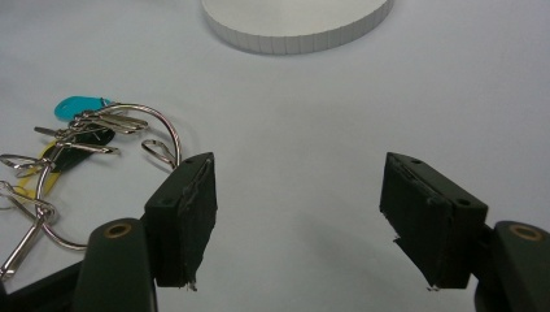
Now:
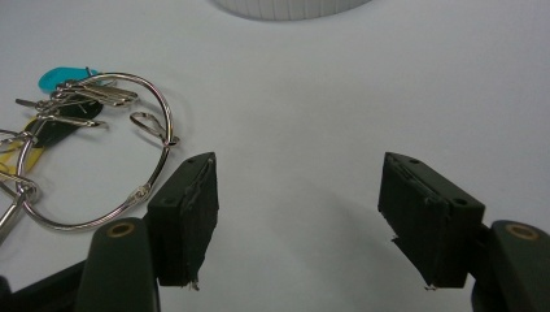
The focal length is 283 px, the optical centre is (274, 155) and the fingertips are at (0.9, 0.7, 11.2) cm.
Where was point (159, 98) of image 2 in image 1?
[168, 126]
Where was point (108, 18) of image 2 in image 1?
[118, 51]
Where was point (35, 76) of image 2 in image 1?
[50, 104]
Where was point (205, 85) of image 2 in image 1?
[210, 114]
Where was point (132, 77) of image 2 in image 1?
[143, 107]
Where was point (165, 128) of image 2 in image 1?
[174, 154]
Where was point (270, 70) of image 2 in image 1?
[270, 100]
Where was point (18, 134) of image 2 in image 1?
[38, 160]
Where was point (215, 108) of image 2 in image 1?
[220, 135]
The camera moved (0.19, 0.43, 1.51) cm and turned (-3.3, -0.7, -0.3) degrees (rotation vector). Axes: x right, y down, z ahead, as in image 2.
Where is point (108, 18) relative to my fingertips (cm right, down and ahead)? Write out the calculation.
In image 1: (118, 51)
Lens distortion: small
Corrected for the turn = (118, 51) rotated by (3.3, 0.7, 0.3) degrees = (120, 32)
Parallax in y = 32 − 18 = 14 px
Pixels from centre = 32 − 155 = -123 px
Depth = (focal length × move down − pixels from centre × move ahead) / parallax = (283 × 0.43 − (-123) × 1.51) / 14 = (121.69 − (-185.73)) / 14 = 307.42 / 14 = 22.0 cm
Right of the camera ≈ -13.1 cm
Down from the camera ≈ -10.7 cm
Offset = (right, down, depth) − fingertips = (-13.1, -10.7, 22.0) − (0.9, 0.7, 11.2) = (-14.0, -11.4, 10.8) cm
Would the fingertips close on that exact spot? no
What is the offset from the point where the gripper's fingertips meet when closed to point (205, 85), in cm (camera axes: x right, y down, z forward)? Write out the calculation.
In image 1: (210, 114)
Lens distortion: small
Corrected for the turn = (210, 114) rotated by (3.3, 0.7, 0.3) degrees = (213, 97)
Parallax in y = 97 − 85 = 12 px
Pixels from centre = 97 − 155 = -58 px
Depth = (focal length × move down − pixels from centre × move ahead) / parallax = (283 × 0.43 − (-58) × 1.51) / 12 = (121.69 − (-87.58)) / 12 = 209.27 / 12 = 17.4 cm
Right of the camera = (x − centre x) × depth / focal length = (205 − 274) × 17.4 / 283 = -4.2 cm
Down from the camera = (y − centre y) × depth / focal length = (85 − 155) × 17.4 / 283 = -4.3 cm
Offset = (right, down, depth) − fingertips = (-4.2, -4.3, 17.4) − (0.9, 0.7, 11.2) = (-5.1, -5.0, 6.2) cm
Would the fingertips close on that exact spot? no
